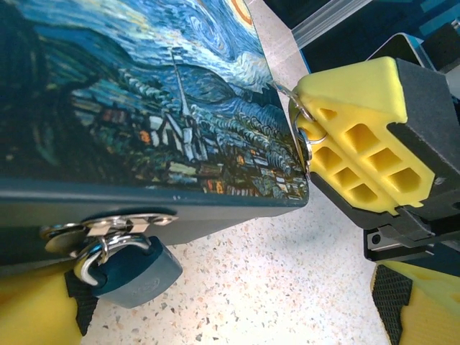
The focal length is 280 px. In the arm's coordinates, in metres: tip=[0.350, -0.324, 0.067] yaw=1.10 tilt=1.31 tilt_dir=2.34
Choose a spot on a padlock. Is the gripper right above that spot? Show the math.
Padlock: pixel (131, 276)
Where the gripper would land: (134, 300)
Error right in the image ≈ -0.028 m
Error up in the image ≈ -0.004 m
Image right, in the arm's axes = (cos(yaw), sin(yaw)) = (cos(1.10), sin(1.10)) = (0.454, 0.891)
Image up, in the arm's axes = (-sin(yaw), cos(yaw)) = (-0.891, 0.454)
Move = error right * image right + error up * image up = -0.028 * (0.454, 0.891) + (-0.004) * (-0.891, 0.454) = (-0.009, -0.027) m
New position = tip + move = (0.350, -0.324) + (-0.009, -0.027) = (0.341, -0.351) m
Distance to move = sqrt((-0.009)^2 + (-0.027)^2) = 0.028 m
Lined up (within 0.02 m)? 0.028 >= 0.02, so no
